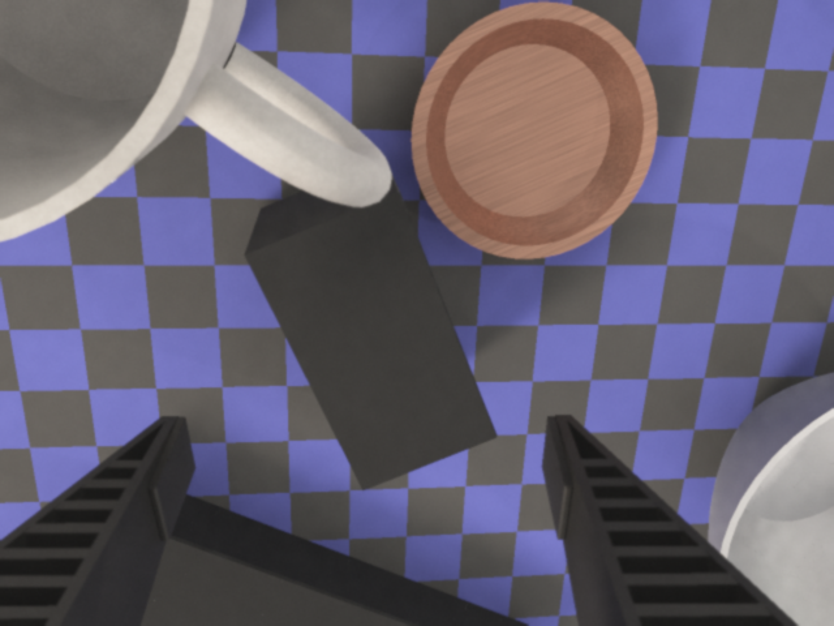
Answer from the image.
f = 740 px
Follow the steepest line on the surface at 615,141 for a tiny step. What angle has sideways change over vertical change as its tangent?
40 degrees.
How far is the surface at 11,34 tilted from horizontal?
0 degrees.
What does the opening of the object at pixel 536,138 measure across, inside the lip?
0.065 m.
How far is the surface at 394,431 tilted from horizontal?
0 degrees.
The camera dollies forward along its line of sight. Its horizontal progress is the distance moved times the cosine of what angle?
68 degrees.
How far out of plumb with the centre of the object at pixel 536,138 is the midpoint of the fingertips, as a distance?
0.076 m.
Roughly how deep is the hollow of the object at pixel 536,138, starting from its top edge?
0.009 m.
